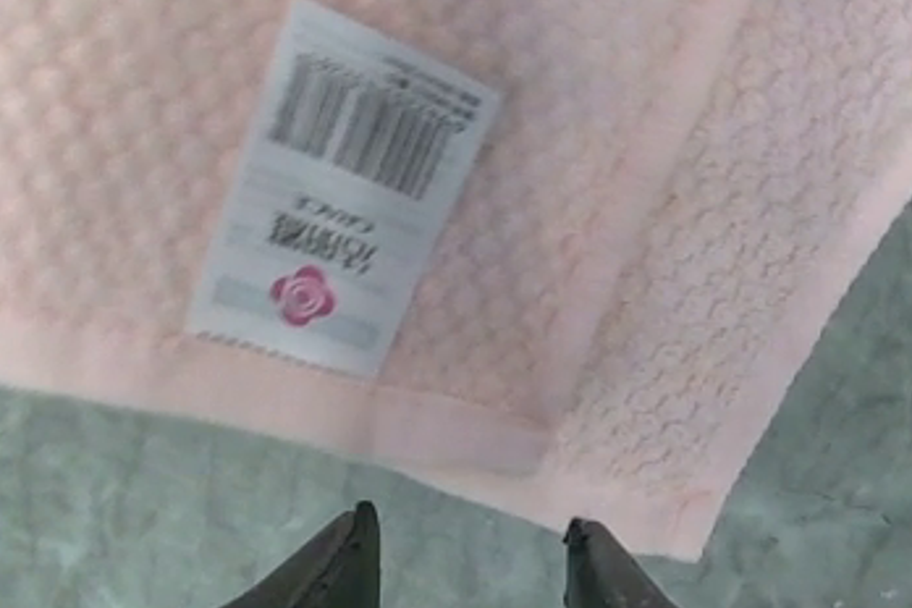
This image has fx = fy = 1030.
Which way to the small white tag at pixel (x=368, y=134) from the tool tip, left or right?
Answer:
left
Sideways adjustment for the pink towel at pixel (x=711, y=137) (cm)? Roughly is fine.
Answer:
4 cm to the right
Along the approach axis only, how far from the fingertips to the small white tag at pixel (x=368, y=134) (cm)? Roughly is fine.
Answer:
4 cm
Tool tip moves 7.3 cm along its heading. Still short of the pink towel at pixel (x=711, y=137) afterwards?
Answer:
nope
